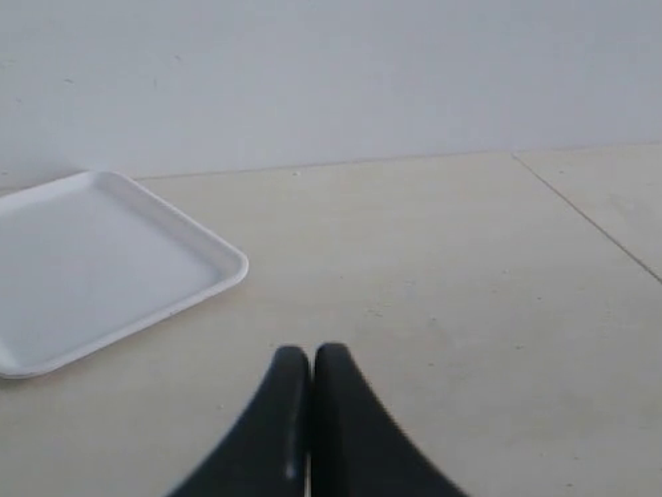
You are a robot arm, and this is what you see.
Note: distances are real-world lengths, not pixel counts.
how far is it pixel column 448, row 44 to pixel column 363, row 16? approx. 0.096 m
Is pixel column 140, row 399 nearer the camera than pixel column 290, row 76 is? yes
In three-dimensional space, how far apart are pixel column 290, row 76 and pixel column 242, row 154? approx. 0.097 m
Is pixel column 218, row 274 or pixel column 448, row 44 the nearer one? pixel column 218, row 274
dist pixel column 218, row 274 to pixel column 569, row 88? approx. 0.448 m
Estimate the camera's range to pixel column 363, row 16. approx. 0.625 m
